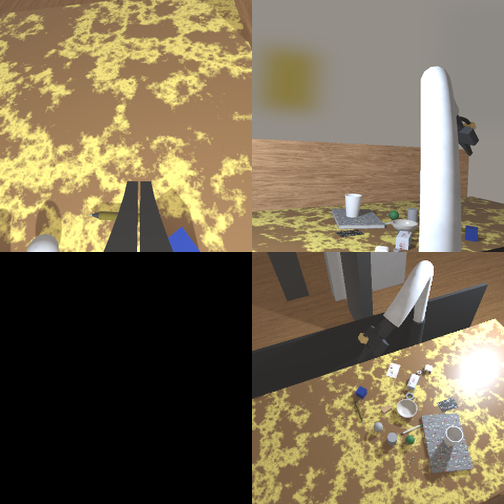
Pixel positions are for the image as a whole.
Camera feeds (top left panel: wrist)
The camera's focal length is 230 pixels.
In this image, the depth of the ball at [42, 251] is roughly 0.326 meters.
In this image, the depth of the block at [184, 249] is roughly 0.291 meters.
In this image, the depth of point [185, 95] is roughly 0.470 meters.
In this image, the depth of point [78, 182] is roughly 0.413 meters.
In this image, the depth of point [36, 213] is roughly 0.399 meters.
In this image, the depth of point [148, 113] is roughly 0.463 meters.
